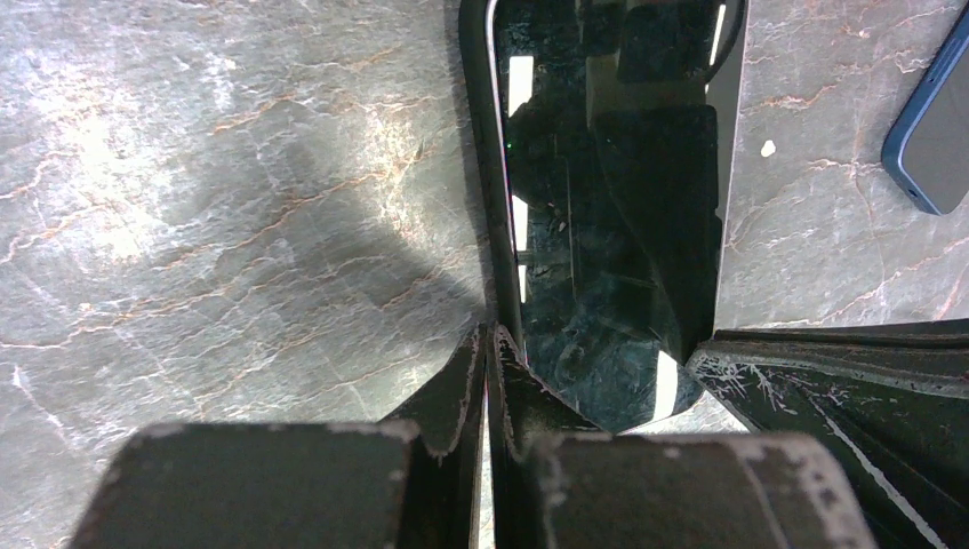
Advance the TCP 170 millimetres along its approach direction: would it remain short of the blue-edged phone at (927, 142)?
No

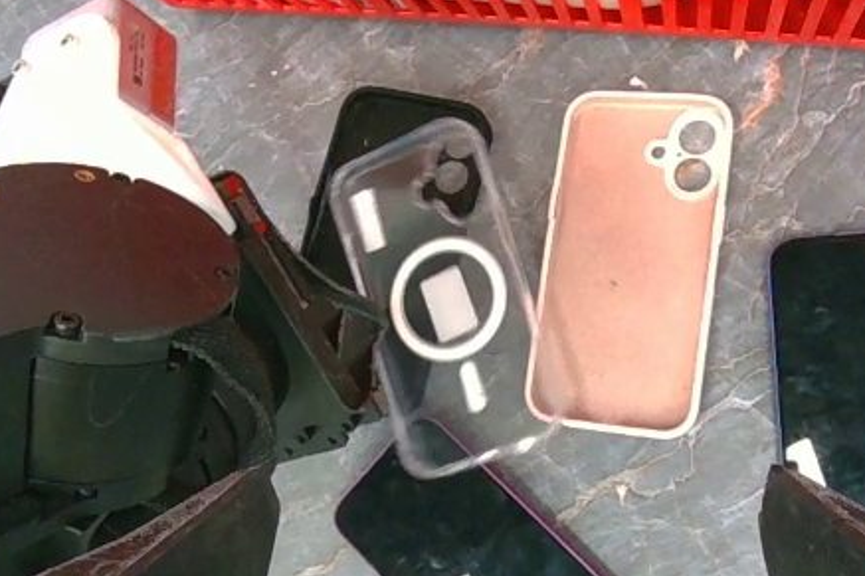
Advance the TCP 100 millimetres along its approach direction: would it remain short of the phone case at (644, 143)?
Yes

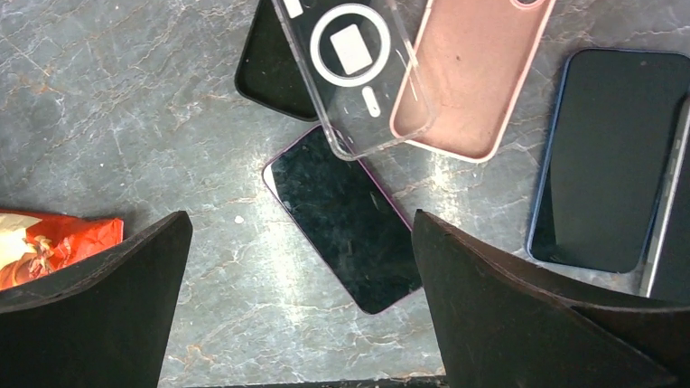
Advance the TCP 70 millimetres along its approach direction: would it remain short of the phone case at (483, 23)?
Yes

